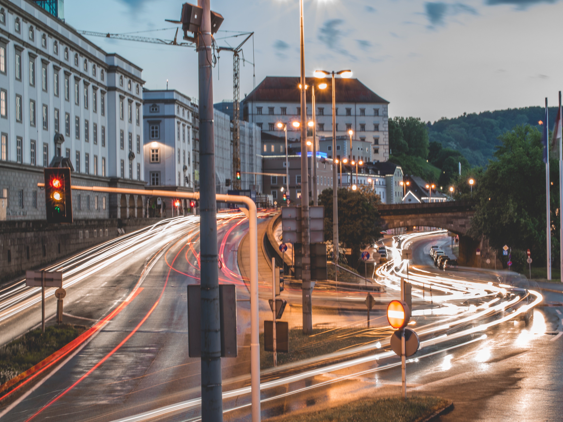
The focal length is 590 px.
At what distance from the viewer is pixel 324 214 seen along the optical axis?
41.8 metres

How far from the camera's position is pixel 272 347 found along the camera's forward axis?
17680 mm

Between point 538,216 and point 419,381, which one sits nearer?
point 419,381

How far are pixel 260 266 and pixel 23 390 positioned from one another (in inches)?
1251

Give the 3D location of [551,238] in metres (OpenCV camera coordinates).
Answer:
(26.28, 2.66, 57.28)

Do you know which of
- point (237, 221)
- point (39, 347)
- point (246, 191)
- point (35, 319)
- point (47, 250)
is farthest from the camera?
point (237, 221)

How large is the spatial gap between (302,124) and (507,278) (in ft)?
103

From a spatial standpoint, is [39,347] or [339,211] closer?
[39,347]

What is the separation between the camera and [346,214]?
53210mm

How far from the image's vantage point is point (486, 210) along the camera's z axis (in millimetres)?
62405

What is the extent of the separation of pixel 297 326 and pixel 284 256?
21415mm

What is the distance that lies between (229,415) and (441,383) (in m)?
5.94

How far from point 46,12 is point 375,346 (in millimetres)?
55318

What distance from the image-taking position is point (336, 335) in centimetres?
2218

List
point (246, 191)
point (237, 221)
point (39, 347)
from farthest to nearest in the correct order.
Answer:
point (237, 221), point (39, 347), point (246, 191)

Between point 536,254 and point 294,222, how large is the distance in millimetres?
49154

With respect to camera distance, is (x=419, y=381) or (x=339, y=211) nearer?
(x=419, y=381)

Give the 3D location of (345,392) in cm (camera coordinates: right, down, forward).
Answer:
(158, 451, 1468)

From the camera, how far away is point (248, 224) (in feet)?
247

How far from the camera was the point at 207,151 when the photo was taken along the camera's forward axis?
808 cm

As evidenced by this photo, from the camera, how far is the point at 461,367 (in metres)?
17.4

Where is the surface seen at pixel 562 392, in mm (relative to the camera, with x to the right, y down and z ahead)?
(6871, 4432, 14393)

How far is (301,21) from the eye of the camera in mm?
22052
